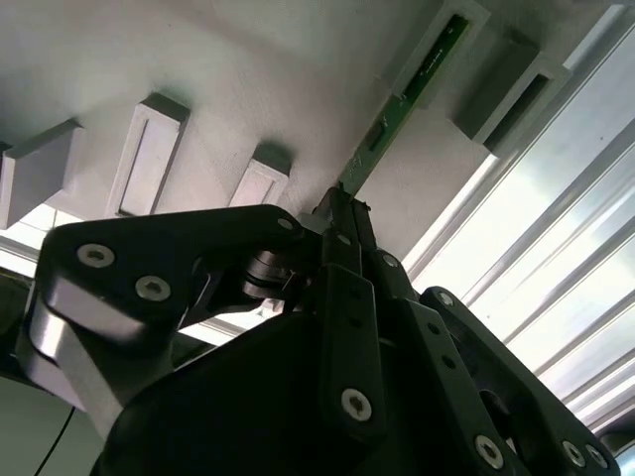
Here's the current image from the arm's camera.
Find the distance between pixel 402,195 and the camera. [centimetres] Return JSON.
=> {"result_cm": 18.1}
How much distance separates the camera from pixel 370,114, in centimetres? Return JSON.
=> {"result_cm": 16.1}
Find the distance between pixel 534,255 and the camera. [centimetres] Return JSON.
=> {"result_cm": 20.6}
